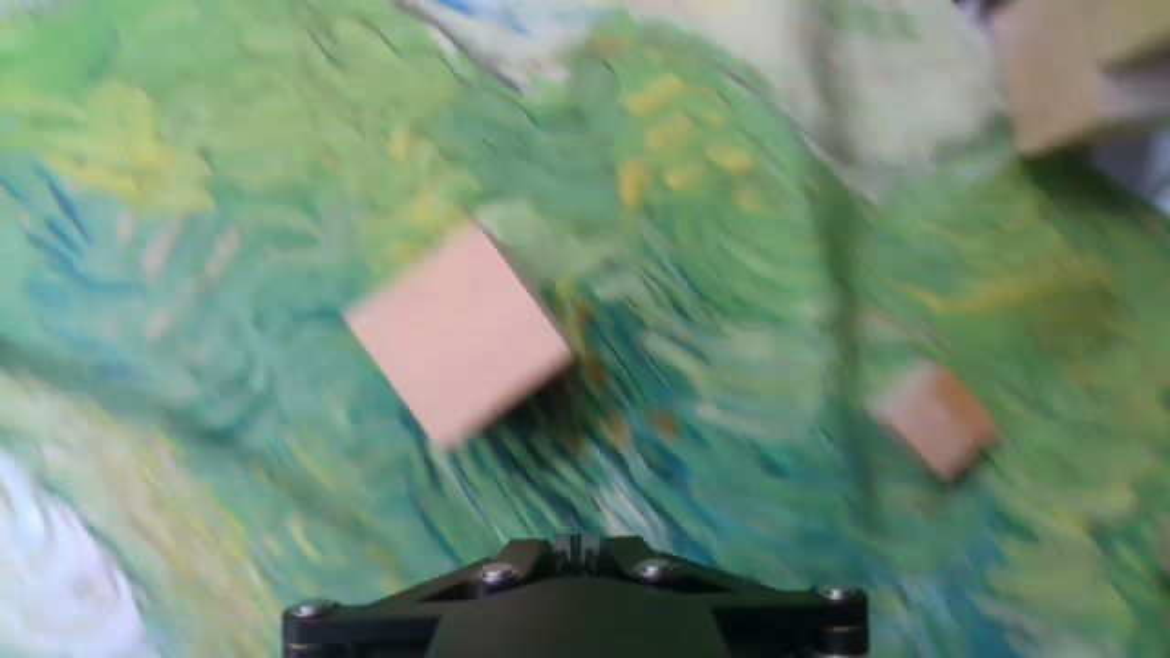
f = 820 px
Suppose the image is mirrored so that its left and right trade places. Is the block at [933, 413] then on the left or right side? Left.
If the robot shifts sideways to the camera's left, does it go away from or toward the green swirl-painted cloth at [253, 145]? Toward.
Should the camera pan left to bring the block at [933, 413] to the centre of the shot? No.
Where, right or left, would the green swirl-painted cloth at [253, 145] be in a left-right mirrored copy of the picture? Right.
